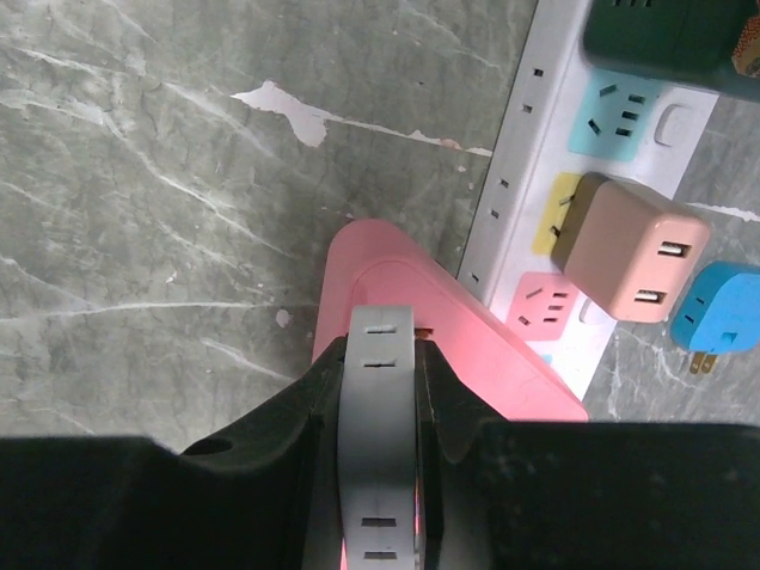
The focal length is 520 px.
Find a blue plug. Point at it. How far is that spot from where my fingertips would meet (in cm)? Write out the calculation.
Where the fingertips would meet: pixel (387, 349), depth ≈ 14.9 cm
Blue plug: pixel (737, 293), depth ≈ 29.6 cm
Ahead = object depth - fingertip depth = 29.6 - 14.9 = 14.7 cm
Right of the fingertips ≈ 19.6 cm
Down from the fingertips ≈ -1.3 cm
Distance = sqrt(ahead^2 + right^2 + down^2) = sqrt(14.7^2 + 19.6^2 + (-1.3)^2) = 24.5 cm
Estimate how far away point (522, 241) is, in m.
0.205
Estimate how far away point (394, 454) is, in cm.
10.9
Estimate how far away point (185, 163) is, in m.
0.176
